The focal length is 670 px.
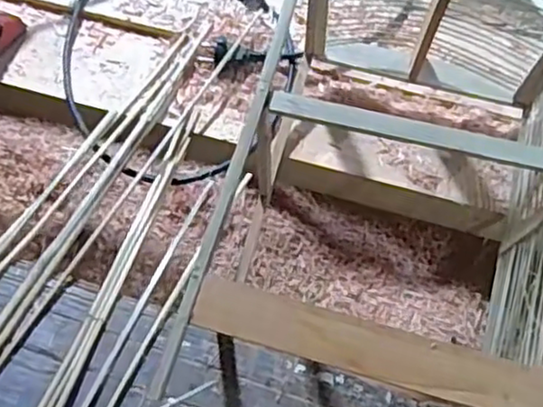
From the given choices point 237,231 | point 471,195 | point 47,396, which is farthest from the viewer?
point 237,231

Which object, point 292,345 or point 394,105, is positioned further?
point 394,105

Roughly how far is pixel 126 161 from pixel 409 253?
616 mm

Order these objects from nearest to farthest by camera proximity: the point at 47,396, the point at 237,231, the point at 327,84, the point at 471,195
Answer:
the point at 47,396
the point at 471,195
the point at 327,84
the point at 237,231

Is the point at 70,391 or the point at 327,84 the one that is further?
the point at 327,84

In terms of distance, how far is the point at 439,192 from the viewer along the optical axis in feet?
2.018

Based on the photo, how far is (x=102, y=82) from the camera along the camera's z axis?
2.181ft

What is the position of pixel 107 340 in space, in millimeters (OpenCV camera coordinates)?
(-118, 97, 502)

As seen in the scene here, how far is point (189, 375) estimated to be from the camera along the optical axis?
49.1 cm

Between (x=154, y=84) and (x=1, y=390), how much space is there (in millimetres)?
315

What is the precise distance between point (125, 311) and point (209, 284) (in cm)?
16.0

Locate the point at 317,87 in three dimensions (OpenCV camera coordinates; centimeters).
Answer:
(4.7, -11.9, 67.5)

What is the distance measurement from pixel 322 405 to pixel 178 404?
0.325 ft

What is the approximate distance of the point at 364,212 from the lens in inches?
43.76

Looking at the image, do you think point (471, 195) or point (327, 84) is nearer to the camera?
point (471, 195)

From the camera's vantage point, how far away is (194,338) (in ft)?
1.667

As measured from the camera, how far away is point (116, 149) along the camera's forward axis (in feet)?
1.999

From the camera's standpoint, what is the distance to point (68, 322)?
51.3 cm

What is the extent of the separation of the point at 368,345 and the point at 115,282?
0.239 m

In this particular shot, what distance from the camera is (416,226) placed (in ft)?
3.593

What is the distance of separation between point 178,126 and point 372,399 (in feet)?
0.957

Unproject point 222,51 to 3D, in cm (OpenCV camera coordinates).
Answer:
(-5.0, -15.4, 66.4)

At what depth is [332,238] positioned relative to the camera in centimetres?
107.8
